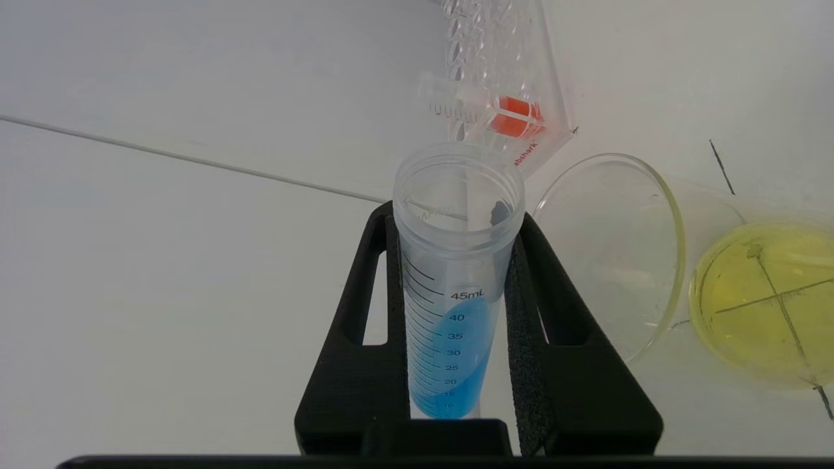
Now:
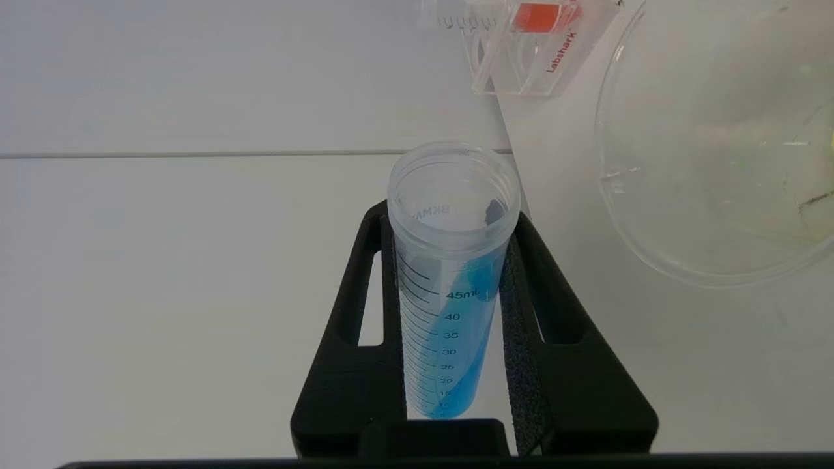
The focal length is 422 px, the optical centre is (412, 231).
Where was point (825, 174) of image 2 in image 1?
[684, 305]
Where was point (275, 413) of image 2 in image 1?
[203, 418]
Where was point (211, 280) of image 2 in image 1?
[169, 280]
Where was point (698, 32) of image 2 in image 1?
[624, 174]
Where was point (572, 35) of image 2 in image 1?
[534, 145]
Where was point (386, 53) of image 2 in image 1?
[378, 108]
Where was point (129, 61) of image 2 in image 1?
[138, 57]
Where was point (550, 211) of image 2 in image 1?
hidden
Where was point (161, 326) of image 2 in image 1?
[110, 314]
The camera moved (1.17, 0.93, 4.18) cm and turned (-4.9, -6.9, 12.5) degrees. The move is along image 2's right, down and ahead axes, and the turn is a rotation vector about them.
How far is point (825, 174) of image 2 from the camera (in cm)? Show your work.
In image 1: (684, 305)
Lens distortion: small
Without the rotation = (684, 305) rotated by (4.9, 6.9, -12.5) degrees = (767, 202)
Shift in x = 767 - 825 = -58 px
Pixels from centre = 767 - 412 = 355 px
Depth = (focal length * move right - pixels from centre * move ahead) / shift = (422 * 1.17 - 355 * 4.18) / (-58) = (493.74 - 1483.9) / (-58) = -990.16 / (-58) = 17.1 cm
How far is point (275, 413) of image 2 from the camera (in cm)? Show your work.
In image 1: (203, 418)
Lens distortion: small
Without the rotation = (203, 418) rotated by (4.9, 6.9, -12.5) degrees = (306, 401)
Shift in x = 306 - 275 = 31 px
Pixels from centre = 306 - 412 = -106 px
Depth = (focal length * move right - pixels from centre * move ahead) / shift = (422 * 1.17 - (-106) * 4.18) / 31 = (493.74 - (-443.08)) / 31 = 936.82 / 31 = 30.2 cm
